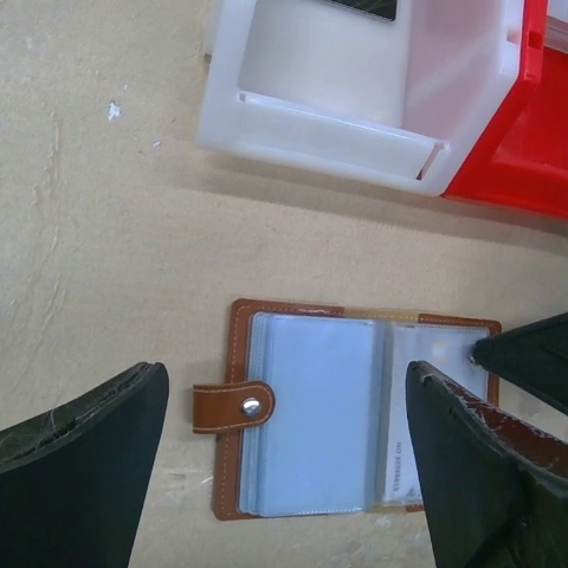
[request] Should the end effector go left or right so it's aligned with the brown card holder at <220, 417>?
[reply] left
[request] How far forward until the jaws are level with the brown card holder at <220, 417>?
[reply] about 28mm
